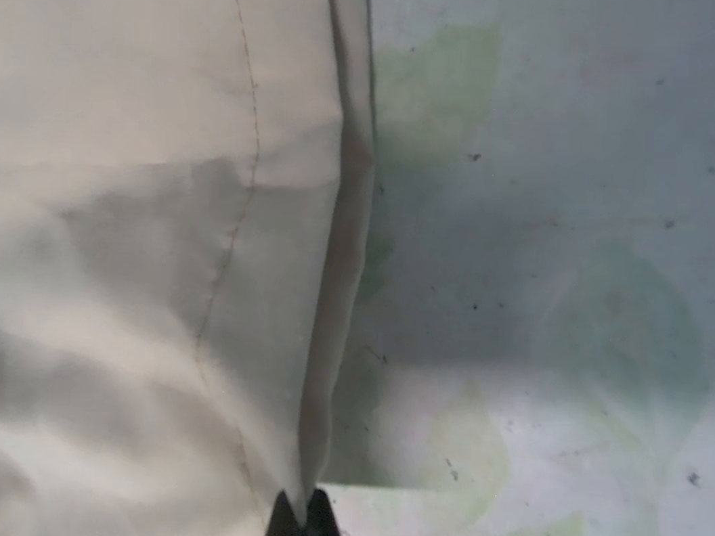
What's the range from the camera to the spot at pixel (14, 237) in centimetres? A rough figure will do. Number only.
12
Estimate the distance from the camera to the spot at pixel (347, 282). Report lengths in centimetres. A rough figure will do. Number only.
12
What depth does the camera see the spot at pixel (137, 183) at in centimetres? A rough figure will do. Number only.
11
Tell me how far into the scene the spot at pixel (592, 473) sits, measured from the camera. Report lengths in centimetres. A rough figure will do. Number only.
12
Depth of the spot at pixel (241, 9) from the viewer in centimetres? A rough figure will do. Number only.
10
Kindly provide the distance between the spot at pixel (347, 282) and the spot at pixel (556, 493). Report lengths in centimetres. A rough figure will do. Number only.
7
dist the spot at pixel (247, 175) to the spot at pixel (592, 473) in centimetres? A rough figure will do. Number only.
11
